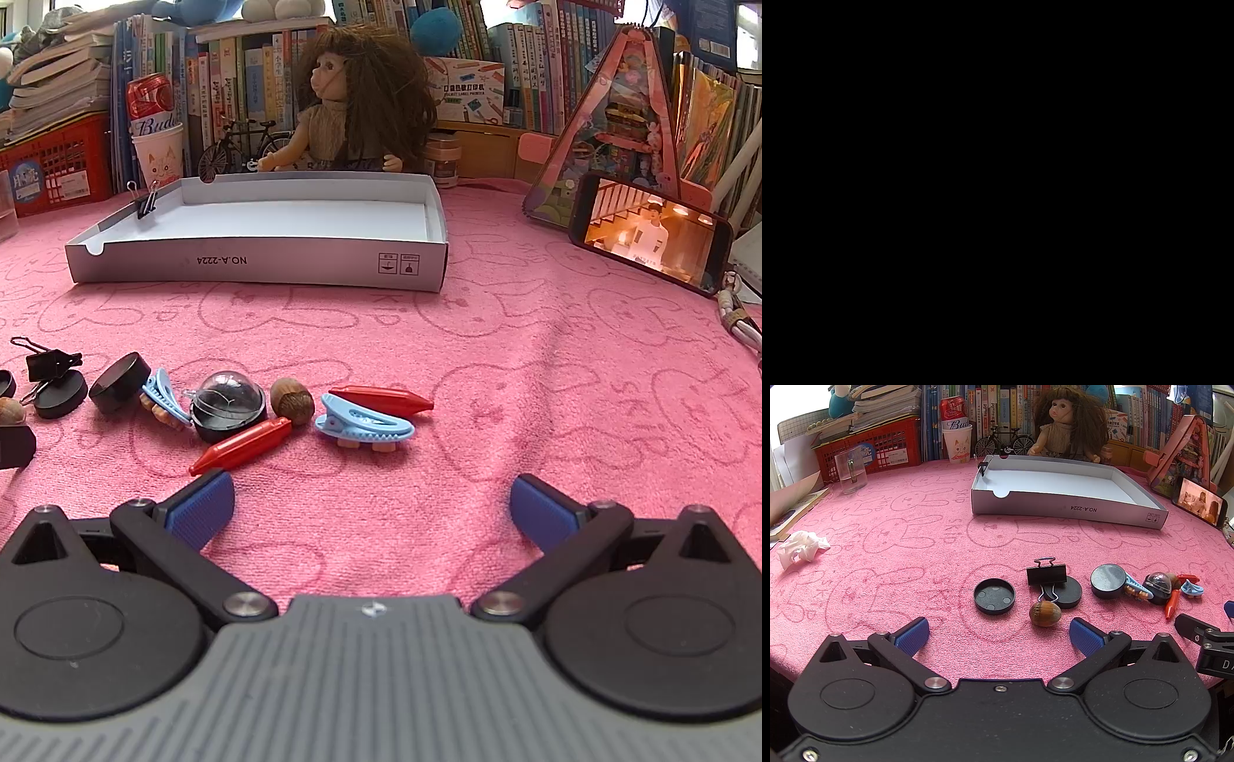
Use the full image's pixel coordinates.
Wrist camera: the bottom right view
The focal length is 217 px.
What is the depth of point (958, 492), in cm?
34.8
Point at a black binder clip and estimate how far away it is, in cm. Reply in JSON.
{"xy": [1046, 575], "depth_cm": 17.7}
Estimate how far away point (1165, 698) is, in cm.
4.1
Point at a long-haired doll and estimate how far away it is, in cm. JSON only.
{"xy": [1069, 423], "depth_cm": 41.7}
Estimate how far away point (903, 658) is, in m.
0.07
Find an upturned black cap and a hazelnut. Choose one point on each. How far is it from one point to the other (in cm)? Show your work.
Upturned black cap: at (994, 596), depth ≈ 17.3 cm
Hazelnut: at (1045, 613), depth ≈ 14.8 cm
Gap in the image plane ≈ 3.8 cm
Depth gap = 17.3 − 14.8 = 2.5 cm
Distance = √(gap in the image plane² + depth gap²) = √(3.8² + 2.5²) = 4.5 cm
